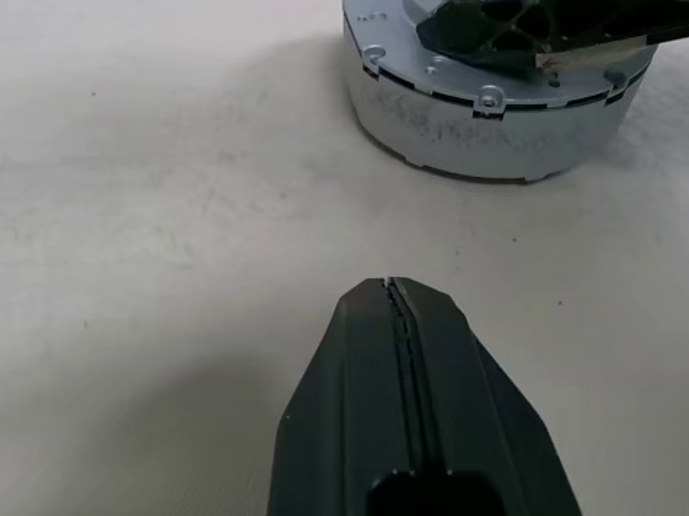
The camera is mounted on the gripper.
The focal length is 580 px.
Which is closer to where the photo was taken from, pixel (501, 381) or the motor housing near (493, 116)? pixel (501, 381)
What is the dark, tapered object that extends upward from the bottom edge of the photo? It is a gripper with its jaws closed together.
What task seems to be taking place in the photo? The gripper appears to be positioned near a round metal device on a pale surface, although the exact task is unclear.
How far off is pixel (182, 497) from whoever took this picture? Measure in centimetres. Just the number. 10.8
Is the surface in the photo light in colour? Yes, it is.
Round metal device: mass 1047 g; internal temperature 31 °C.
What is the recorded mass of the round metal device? The recorded mass of the round metal device is 1047 g.
